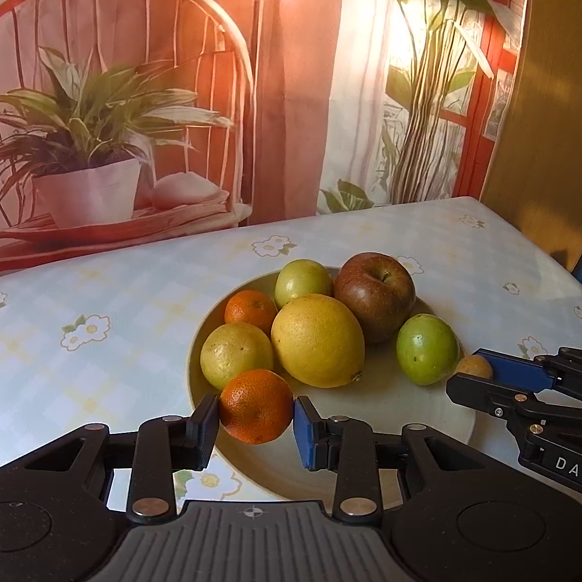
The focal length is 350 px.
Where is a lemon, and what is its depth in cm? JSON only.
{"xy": [317, 337], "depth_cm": 20.1}
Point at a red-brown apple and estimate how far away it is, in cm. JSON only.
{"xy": [375, 286], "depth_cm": 22.4}
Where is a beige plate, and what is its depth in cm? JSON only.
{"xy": [383, 399], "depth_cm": 22.6}
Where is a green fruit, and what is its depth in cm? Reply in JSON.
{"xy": [427, 348], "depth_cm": 20.8}
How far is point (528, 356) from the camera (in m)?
0.253
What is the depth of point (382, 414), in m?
0.218
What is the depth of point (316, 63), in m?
0.358
